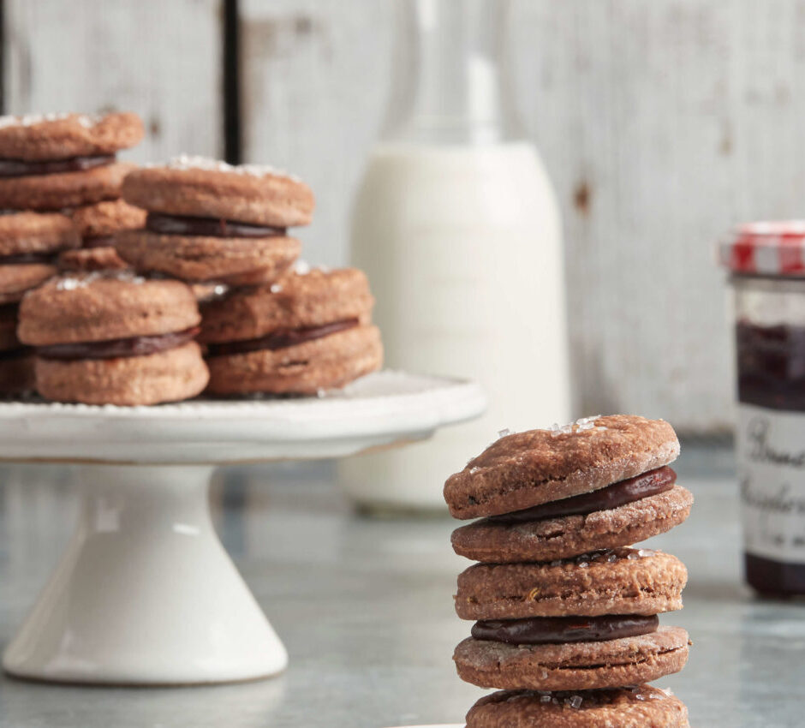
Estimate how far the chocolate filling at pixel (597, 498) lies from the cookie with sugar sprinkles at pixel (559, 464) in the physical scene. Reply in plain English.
The straight-line distance between the cookie with sugar sprinkles at pixel (559, 464) and the chocolate filling at pixel (597, 498) is 0.5 inches.
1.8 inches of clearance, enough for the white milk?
no
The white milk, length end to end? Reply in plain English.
At full length, the white milk measures close to 5.7 inches.
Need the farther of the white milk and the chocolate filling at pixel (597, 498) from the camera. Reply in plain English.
Of the white milk and the chocolate filling at pixel (597, 498), the one with the larger depth is the white milk.
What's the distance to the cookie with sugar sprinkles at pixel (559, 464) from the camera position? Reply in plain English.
The camera's distance to the cookie with sugar sprinkles at pixel (559, 464) comes out to 20.9 inches.
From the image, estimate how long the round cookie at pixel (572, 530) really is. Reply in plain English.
From one end to the other, the round cookie at pixel (572, 530) is roughly 2.2 inches.
